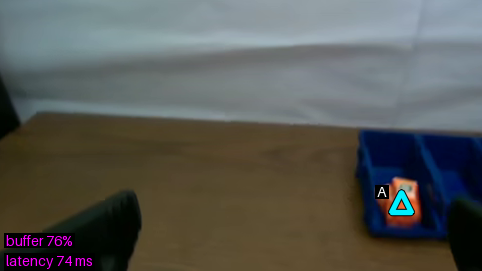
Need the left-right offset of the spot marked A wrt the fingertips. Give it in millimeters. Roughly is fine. Right by 150 mm.
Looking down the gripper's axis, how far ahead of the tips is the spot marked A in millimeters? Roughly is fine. About 282 mm.
